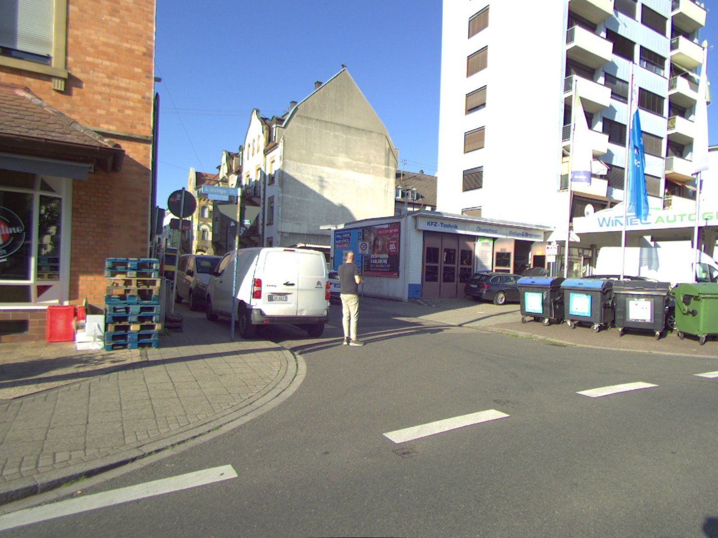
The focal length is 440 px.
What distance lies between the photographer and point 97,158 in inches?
318

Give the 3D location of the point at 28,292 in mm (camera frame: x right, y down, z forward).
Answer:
(-5698, 397, 7662)

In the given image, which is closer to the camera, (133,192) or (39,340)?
(39,340)

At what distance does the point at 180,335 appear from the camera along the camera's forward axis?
28.0 ft

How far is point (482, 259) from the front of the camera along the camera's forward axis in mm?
23423

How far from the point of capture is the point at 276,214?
38215 mm

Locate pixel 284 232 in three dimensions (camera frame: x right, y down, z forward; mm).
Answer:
(-6452, -3102, 38501)

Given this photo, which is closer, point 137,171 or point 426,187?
point 137,171

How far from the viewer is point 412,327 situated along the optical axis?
37.6 ft

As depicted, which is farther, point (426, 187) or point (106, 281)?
point (426, 187)

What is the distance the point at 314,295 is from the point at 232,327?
7.62 ft

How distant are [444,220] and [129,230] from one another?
52.7 ft

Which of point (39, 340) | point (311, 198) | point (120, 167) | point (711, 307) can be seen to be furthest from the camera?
point (311, 198)

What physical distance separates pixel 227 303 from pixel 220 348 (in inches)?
109

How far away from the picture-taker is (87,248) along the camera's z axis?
816 centimetres

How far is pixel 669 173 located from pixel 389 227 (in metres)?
23.0

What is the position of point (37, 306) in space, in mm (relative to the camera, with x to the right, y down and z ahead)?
(-5612, 636, 7737)

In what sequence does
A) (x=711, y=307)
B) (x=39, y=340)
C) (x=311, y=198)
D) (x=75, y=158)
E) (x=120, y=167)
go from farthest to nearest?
(x=311, y=198), (x=711, y=307), (x=120, y=167), (x=39, y=340), (x=75, y=158)

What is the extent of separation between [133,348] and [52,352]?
1073mm

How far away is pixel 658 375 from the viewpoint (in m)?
6.60

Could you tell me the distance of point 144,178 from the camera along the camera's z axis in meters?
8.56

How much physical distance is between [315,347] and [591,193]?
2303 cm

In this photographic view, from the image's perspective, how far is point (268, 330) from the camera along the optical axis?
1059 cm
